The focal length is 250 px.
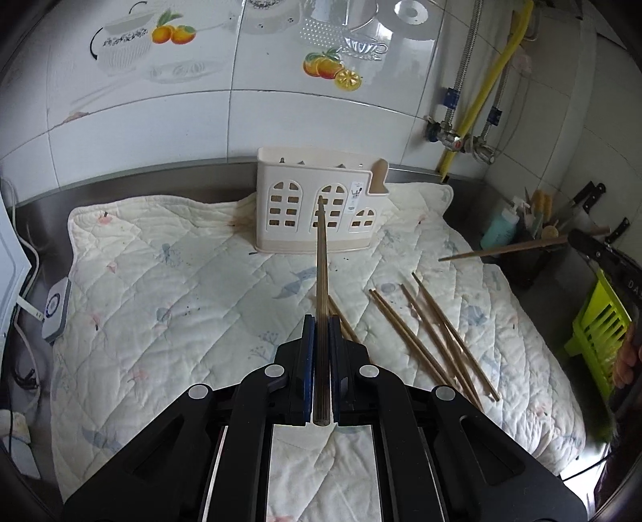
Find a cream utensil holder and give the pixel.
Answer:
(311, 209)

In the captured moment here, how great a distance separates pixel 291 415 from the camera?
0.215 feet

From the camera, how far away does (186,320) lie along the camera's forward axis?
0.252 meters

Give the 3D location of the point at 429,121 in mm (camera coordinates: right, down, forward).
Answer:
(210, -273, 402)

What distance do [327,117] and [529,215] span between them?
0.518 meters

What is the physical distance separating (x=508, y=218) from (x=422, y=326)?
1.239 feet

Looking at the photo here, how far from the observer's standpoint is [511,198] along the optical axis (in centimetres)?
50.4

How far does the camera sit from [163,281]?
0.282 m

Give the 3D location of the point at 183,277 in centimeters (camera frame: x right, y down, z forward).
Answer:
(-18.9, 2.4, 29.5)

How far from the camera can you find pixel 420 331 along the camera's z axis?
1.004 feet

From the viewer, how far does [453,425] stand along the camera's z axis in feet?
0.166

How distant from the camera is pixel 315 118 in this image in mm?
346

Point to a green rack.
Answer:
[598, 333]

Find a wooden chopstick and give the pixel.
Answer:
(321, 261)

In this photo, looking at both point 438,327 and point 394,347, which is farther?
point 438,327

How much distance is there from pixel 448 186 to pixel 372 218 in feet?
0.869

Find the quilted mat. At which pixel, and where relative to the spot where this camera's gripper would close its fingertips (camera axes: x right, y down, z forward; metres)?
[180,281], offset (-0.190, -0.006, 0.159)

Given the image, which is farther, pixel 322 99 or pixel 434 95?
pixel 434 95

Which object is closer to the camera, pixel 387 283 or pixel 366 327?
pixel 366 327

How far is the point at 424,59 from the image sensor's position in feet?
1.010

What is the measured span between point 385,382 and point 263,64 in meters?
0.378
